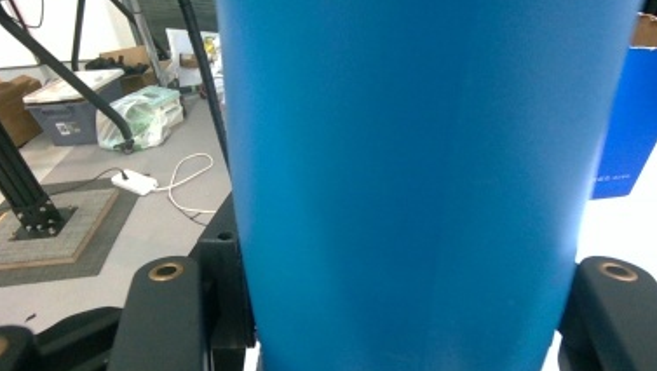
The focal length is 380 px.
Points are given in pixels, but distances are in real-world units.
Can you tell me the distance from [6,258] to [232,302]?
1959 mm

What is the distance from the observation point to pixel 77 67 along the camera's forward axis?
9.324ft

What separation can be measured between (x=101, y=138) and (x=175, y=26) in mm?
1297

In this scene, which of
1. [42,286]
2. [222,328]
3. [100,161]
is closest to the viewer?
[222,328]

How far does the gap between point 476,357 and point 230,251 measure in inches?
1.93

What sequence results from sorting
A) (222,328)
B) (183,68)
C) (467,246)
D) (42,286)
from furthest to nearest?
(183,68)
(42,286)
(222,328)
(467,246)

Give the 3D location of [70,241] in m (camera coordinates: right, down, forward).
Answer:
(-1.070, 0.231, 1.571)

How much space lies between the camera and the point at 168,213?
65.96 inches

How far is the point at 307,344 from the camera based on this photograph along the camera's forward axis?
6.3 centimetres

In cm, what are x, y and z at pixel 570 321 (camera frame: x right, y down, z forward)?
(4.7, 2.6, 7.3)

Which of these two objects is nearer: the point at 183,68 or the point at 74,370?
the point at 74,370

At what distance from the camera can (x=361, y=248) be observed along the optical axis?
53mm

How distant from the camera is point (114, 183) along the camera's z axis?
195.7 centimetres

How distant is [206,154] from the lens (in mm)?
2127

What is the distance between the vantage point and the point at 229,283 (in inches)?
3.09

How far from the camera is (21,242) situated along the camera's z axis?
1.607 m

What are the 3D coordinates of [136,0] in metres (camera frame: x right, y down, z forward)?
(-1.415, -1.365, 2.771)

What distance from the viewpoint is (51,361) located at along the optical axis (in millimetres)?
63

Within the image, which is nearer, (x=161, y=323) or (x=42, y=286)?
(x=161, y=323)

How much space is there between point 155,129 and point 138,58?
42.29 inches

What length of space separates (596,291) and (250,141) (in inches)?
2.58

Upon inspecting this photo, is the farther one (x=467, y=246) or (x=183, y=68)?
(x=183, y=68)

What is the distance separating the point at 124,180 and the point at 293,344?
2.181 metres
